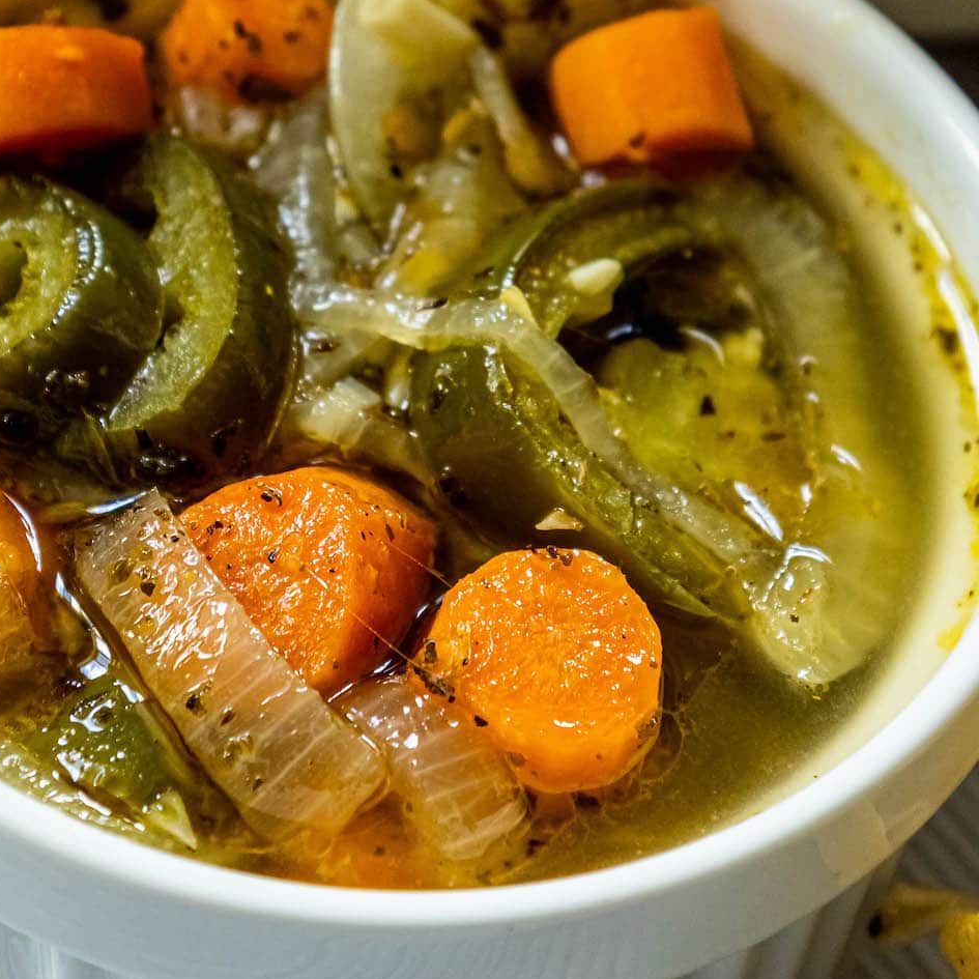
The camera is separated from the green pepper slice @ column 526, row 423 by 22.8cm.
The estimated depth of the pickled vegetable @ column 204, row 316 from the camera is 23.4cm.
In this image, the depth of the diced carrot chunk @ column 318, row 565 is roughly 22.1cm.
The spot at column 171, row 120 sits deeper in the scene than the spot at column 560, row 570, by 3.4cm.
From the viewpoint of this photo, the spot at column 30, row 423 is 23.1cm away.
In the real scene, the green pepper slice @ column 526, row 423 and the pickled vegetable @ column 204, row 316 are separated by 2.6cm, point to point.
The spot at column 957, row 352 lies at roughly 24.6cm from the camera.
